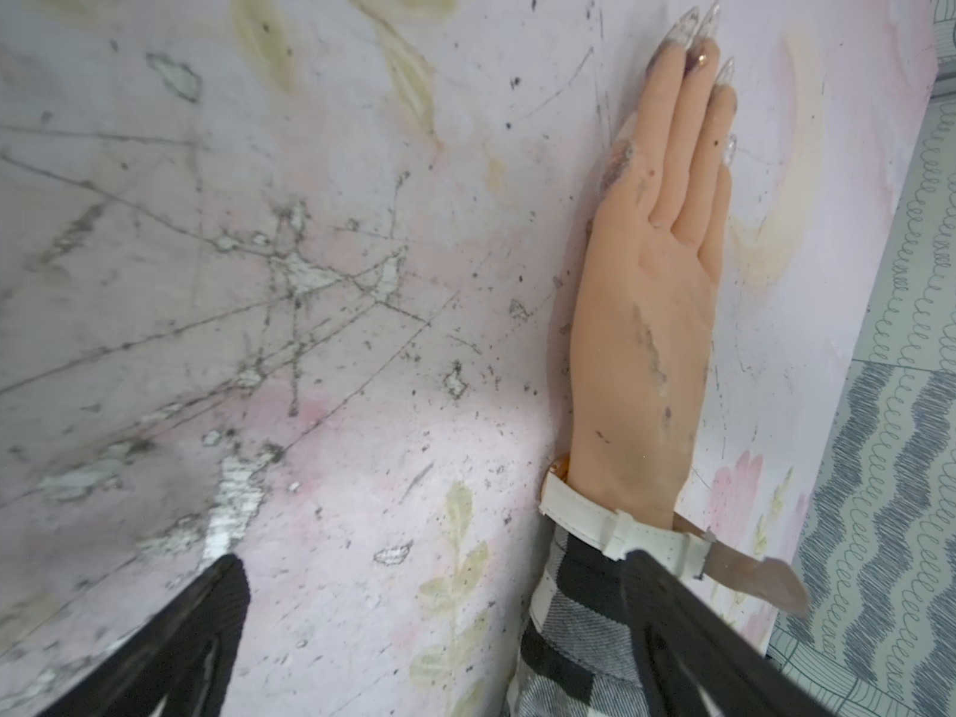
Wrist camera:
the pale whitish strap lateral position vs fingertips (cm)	right 6.4
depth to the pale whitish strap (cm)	15.2
